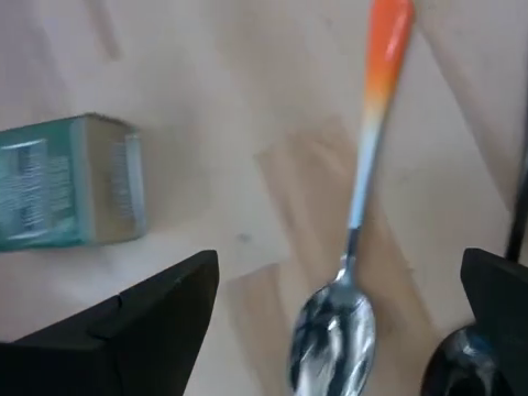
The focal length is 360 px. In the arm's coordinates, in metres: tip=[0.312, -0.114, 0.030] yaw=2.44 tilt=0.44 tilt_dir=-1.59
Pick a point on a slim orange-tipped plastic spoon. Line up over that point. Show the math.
Slim orange-tipped plastic spoon: pixel (334, 328)
Spot straight below the gripper: (361, 245)
Gap right in the image ~ -0.009 m
Gap up in the image ~ -0.034 m
Image right, in the arm's axes = (cos(yaw), sin(yaw)) = (cos(2.44), sin(2.44)) = (-0.764, 0.645)
Image up, in the arm's axes = (-sin(yaw), cos(yaw)) = (-0.645, -0.764)
Move = gap right * image right + gap up * image up = -0.009 * (-0.764, 0.645) + (-0.034) * (-0.645, -0.764) = (0.029, 0.020) m
New position = tip + move = (0.312, -0.114) + (0.029, 0.020) = (0.341, -0.094) m
Length of the move = sqrt(0.029**2 + 0.020**2) = 0.035 m
Lined up before moving (within 0.02 m)? 0.035 >= 0.02, so no
